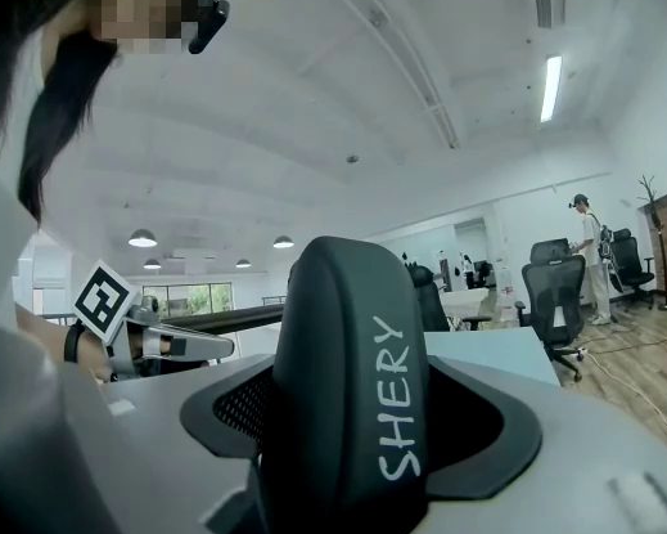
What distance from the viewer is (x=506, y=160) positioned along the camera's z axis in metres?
2.299

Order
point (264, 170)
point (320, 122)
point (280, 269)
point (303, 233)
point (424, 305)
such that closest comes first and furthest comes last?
point (424, 305) → point (320, 122) → point (264, 170) → point (303, 233) → point (280, 269)

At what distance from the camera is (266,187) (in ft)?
13.648

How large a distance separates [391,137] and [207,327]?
3.726 meters

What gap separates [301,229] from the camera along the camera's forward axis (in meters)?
5.914

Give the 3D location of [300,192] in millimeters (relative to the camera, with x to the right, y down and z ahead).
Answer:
(-844, -1827, 4594)

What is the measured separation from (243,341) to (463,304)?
6785 millimetres

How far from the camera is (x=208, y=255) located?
606.0cm

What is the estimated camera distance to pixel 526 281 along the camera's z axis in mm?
1037

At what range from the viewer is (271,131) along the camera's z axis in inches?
105.06

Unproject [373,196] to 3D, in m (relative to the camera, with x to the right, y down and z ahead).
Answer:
(0.897, -1.635, 4.229)

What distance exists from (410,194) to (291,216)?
361.5 cm

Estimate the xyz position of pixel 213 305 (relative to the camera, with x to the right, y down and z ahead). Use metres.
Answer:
(-4.292, 1.374, 6.430)

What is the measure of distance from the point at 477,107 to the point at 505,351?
352.0 cm

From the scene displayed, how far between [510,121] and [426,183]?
6.574ft

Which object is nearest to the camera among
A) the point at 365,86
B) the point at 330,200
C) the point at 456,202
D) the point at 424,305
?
the point at 424,305

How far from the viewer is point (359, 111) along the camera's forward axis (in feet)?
7.869

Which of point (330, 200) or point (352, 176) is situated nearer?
point (352, 176)

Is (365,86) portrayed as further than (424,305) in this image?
Yes

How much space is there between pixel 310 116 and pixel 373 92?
974 millimetres

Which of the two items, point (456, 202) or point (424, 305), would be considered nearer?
point (424, 305)

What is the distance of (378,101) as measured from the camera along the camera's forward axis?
219.3 centimetres

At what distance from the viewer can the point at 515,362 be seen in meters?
0.394
